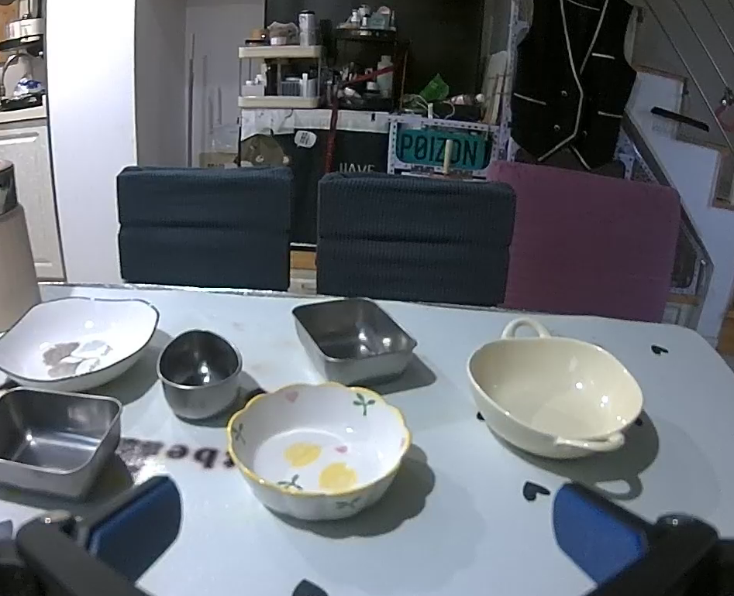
depth of the surface at (319, 107)
I need it in meters. Return JSON.
Answer: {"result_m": 2.18}
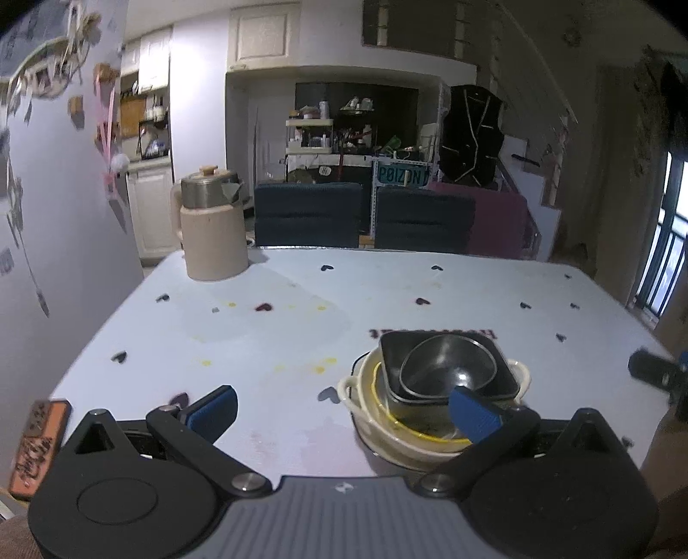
depth of the surface at (417, 229)
I need it in meters. Return JSON.
Answer: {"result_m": 1.11}
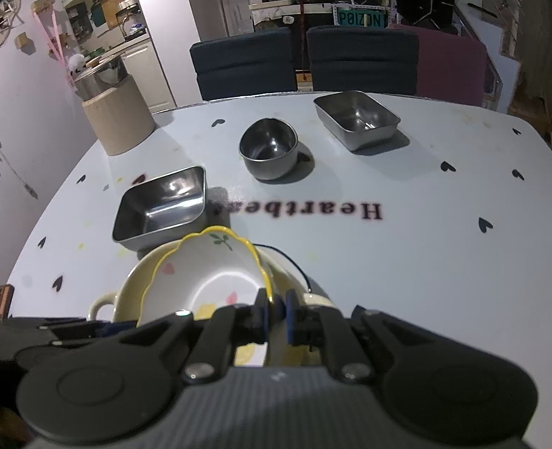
depth of the surface at (408, 264)
I need it in meters. Return JSON.
Answer: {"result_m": 0.27}
